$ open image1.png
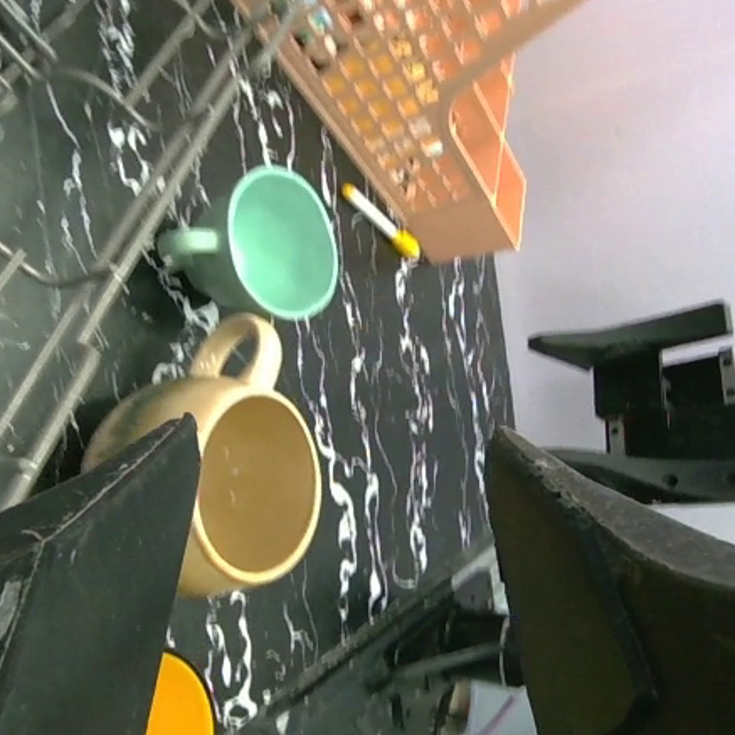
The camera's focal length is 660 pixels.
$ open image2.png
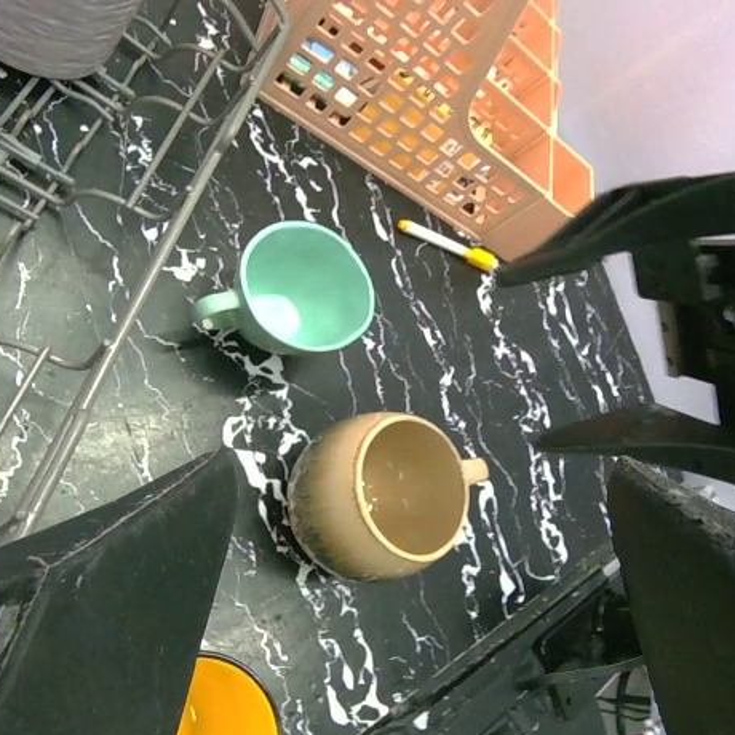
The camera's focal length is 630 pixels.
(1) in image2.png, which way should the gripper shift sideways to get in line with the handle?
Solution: Left.
